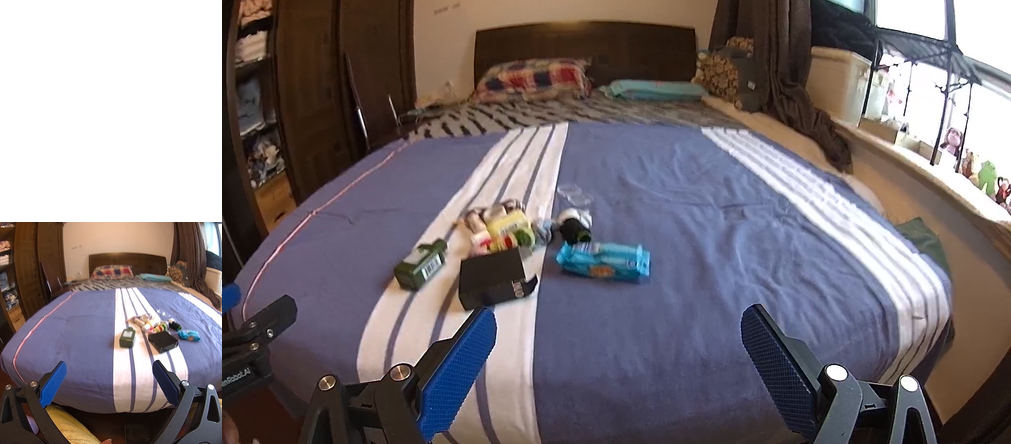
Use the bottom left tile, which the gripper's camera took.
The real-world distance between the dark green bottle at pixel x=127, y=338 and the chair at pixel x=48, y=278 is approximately 165.0 cm.
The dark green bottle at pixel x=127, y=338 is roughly 4.1 cm across.
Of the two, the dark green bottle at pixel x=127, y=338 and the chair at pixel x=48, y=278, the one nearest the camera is the dark green bottle.
